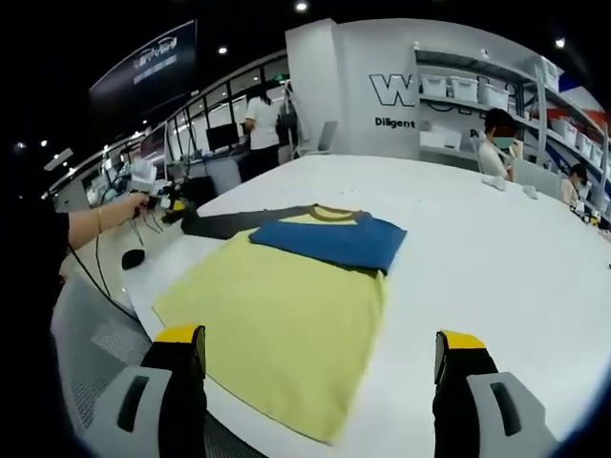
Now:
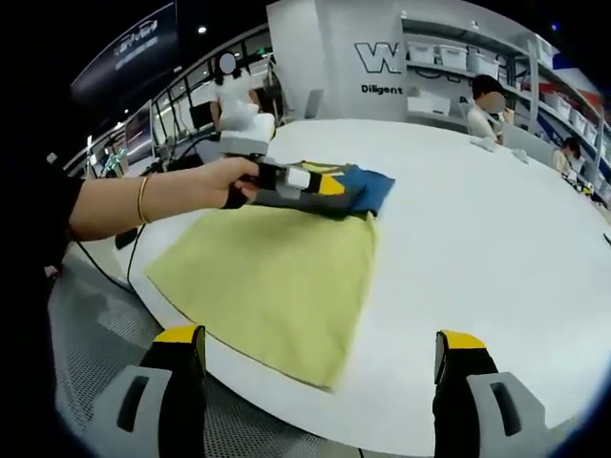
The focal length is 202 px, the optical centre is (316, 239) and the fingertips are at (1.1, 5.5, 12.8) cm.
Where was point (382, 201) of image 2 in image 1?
[393, 257]
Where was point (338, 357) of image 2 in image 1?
[340, 415]
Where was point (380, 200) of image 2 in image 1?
[391, 255]
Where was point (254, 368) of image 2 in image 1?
[257, 418]
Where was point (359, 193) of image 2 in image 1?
[370, 246]
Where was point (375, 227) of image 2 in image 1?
[384, 287]
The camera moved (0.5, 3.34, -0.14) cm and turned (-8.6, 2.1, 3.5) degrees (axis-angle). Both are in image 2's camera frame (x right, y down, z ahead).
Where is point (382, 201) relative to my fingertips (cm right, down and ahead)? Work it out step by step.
Same point in image 1: (393, 257)
Lens distortion: too large to triangulate
Depth ~ 32.6 cm
Right of the camera ~ 11.2 cm
Down from the camera ~ -6.3 cm
From the fingertips = (right, down, depth) - fingertips = (11.2, -6.3, 32.6) - (1.1, 5.5, 12.8) = (10.1, -11.8, 19.8) cm
Between the fingers? no
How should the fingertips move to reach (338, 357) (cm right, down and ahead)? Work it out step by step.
Same point in image 1: (340, 415)
Lens distortion: too large to triangulate
Depth ~ 16.4 cm
Right of the camera ~ 2.0 cm
Down from the camera ~ 11.0 cm
From the fingertips = (right, down, depth) - fingertips = (2.0, 11.0, 16.4) - (1.1, 5.5, 12.8) = (0.9, 5.5, 3.6) cm
Between the fingers? no
